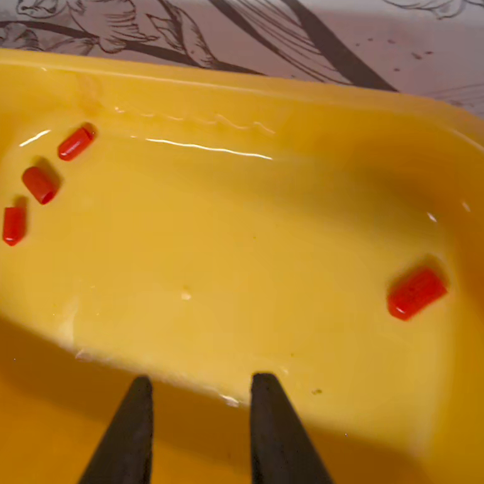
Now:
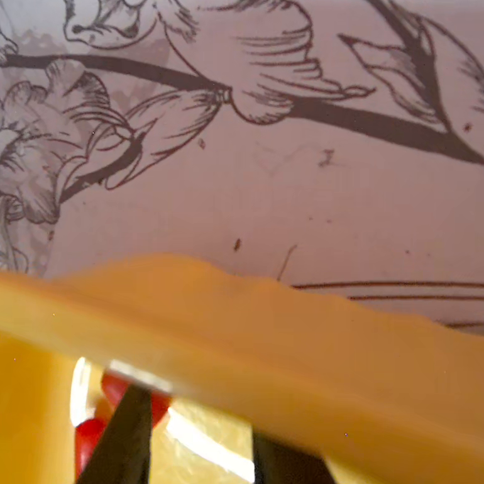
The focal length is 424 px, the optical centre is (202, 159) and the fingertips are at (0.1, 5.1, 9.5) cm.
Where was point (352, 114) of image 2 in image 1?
[149, 48]
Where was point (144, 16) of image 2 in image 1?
[59, 3]
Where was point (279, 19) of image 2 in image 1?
[121, 6]
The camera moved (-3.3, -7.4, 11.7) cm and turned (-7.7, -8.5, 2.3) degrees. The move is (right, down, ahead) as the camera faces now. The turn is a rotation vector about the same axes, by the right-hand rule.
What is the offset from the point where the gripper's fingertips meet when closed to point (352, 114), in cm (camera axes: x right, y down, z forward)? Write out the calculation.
Match in image 1: (149, 48)
Lens distortion: small
Without the rotation = (149, 48) rotated by (7.7, 8.5, -2.3) degrees = (206, -13)
Parallax in x = 206 − 352 = -146 px
Pixels from centre = 206 − 202 = 4 px
Depth = (focal length × move right − pixels from centre × move ahead) ÷ parallax = (424 × (-3.3) − 4 × 11.7) ÷ (-146) = (-1399.2 − 46.8) ÷ (-146) = -1446 ÷ (-146) = 9.9 cm
Right of the camera = (x − centre x) × depth ÷ focal length = (352 − 202) × 9.9 ÷ 424 = 3.5 cm
Down from the camera = (y − centre y) × depth ÷ focal length = (114 − 159) × 9.9 ÷ 424 = -1.1 cm
Offset = (right, down, depth) − fingertips = (3.5, -1.1, 9.9) − (0.1, 5.1, 9.5) = (3.4, -6.2, 0.4) cm
Between the fingers? no
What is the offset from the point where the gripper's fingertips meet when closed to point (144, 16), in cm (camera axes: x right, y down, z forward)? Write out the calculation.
Match in image 1: (59, 3)
Lens distortion: small, but non-square pixels can throw off triangulation
Depth ≈ 12.0 cm
Right of the camera ≈ -1.6 cm
Down from the camera ≈ -3.8 cm
Offset = (right, down, depth) − fingertips = (-1.6, -3.8, 12.0) − (0.1, 5.1, 9.5) = (-1.7, -8.9, 2.5) cm
Between the fingers? no
